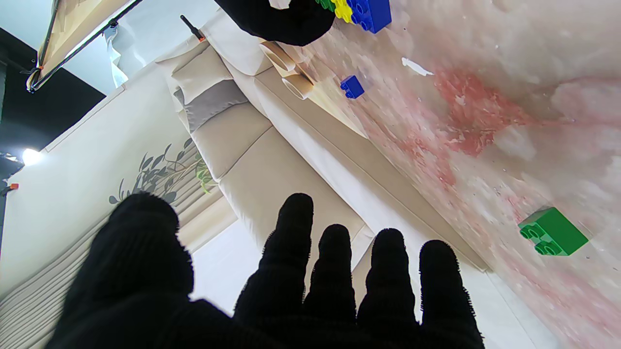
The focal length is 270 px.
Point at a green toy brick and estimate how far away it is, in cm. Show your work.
Pixel: (546, 228)
Edge pixels: (536, 250), (567, 219)
Size in the image = √((567 − 536)² + (250 − 219)²) = 44 px
Actual size ≈ 3.4 cm
Depth = focal length × actual size / size in the image = 270 × 3.4 / 44 = 20.9 cm
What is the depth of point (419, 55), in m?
0.225
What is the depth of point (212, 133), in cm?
74.4
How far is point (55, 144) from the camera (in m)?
0.925
